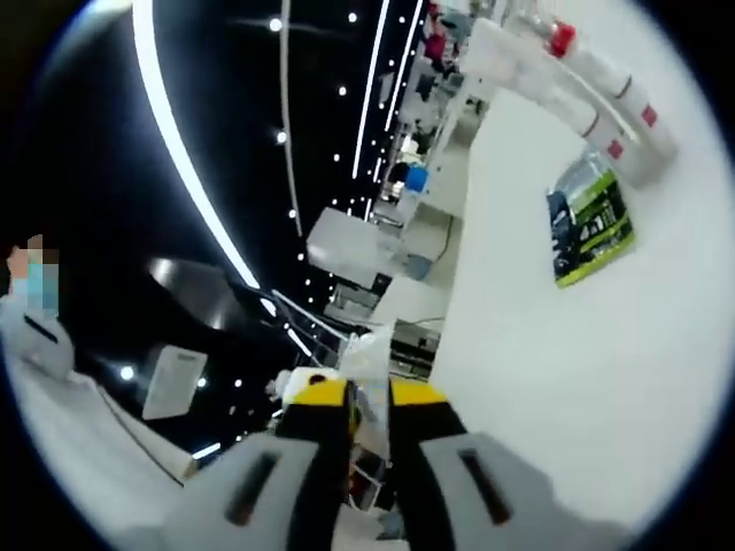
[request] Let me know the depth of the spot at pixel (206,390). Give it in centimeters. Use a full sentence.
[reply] Seen from the camera, the spot at pixel (206,390) lies at a depth of 287.4 cm.
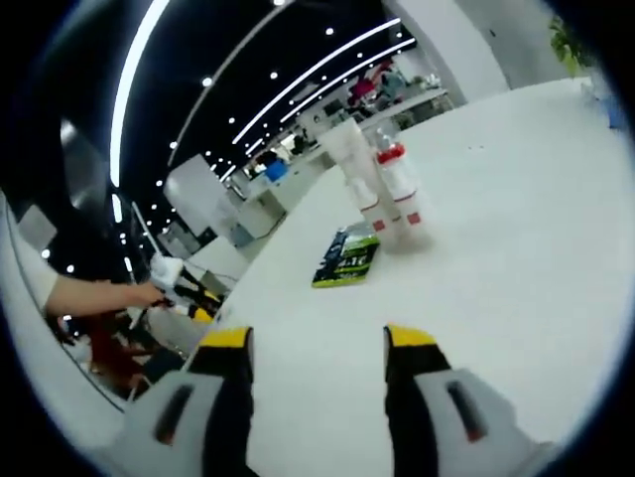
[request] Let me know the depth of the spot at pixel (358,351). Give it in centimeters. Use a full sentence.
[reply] Seen from the camera, the spot at pixel (358,351) lies at a depth of 19.1 cm.
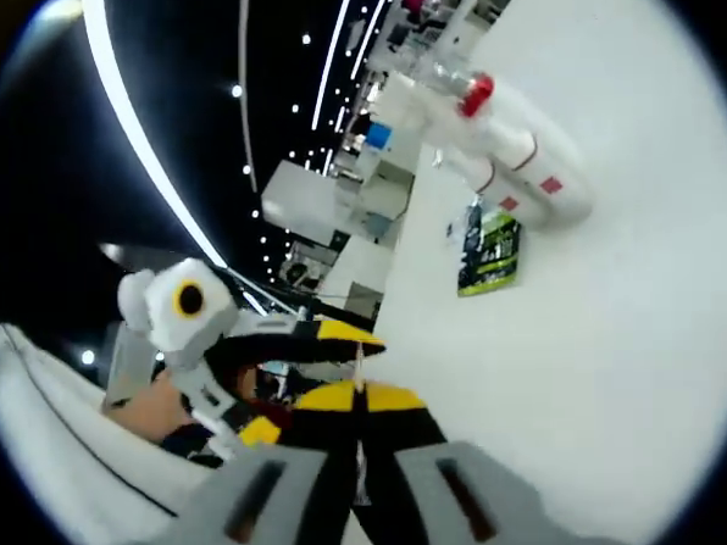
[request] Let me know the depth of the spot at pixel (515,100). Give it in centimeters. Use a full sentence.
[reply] Seen from the camera, the spot at pixel (515,100) lies at a depth of 12.9 cm.
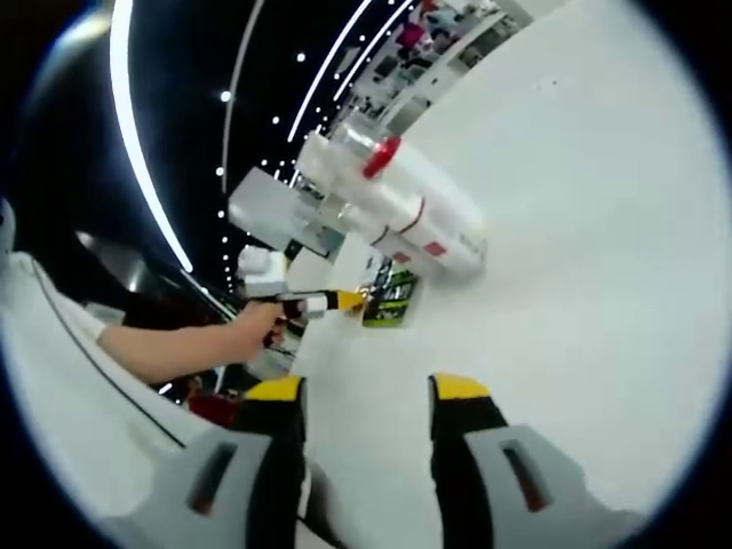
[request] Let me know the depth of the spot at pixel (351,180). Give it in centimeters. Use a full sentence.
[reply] Seen from the camera, the spot at pixel (351,180) lies at a depth of 20.4 cm.
